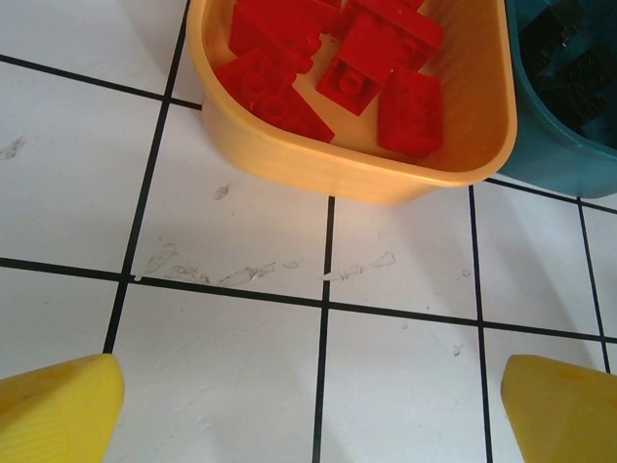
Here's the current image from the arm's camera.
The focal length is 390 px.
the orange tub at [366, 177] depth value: 0.175 m
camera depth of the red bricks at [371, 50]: 0.220 m
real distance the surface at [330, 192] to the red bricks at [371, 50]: 0.087 m
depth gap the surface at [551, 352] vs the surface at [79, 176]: 0.057 m
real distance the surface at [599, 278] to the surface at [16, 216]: 0.357 m
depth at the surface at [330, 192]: 0.209 m
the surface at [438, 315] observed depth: 0.224 m
